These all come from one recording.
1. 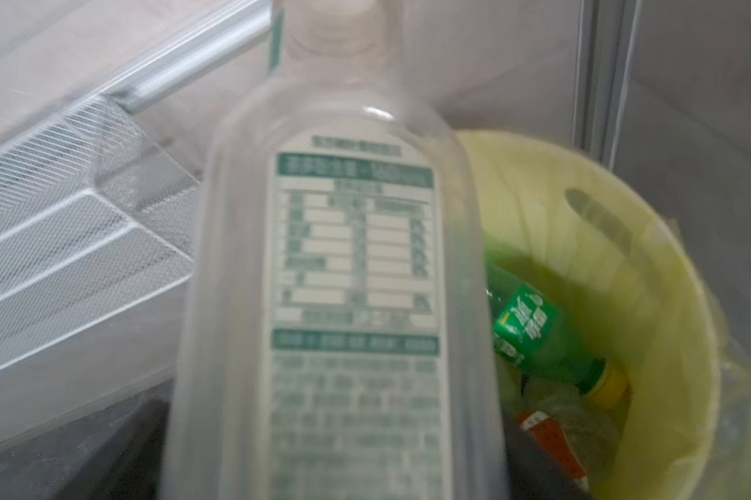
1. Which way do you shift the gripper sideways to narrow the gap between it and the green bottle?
Right.
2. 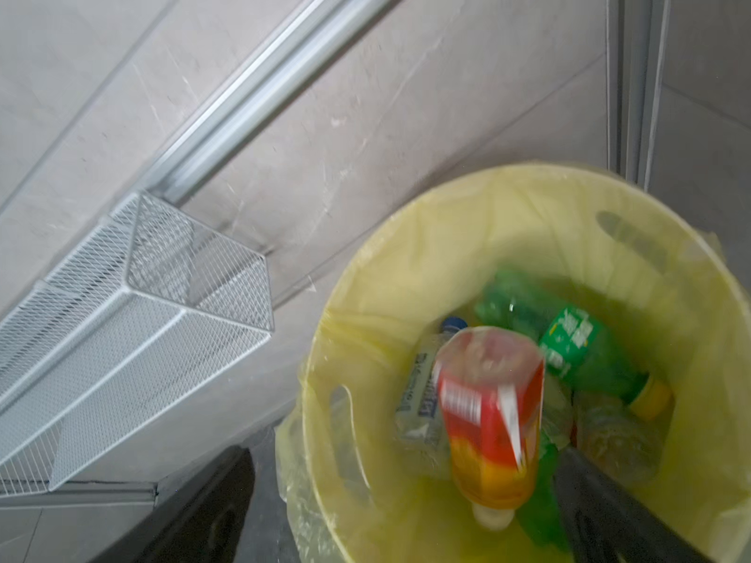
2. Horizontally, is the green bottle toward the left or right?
Right.
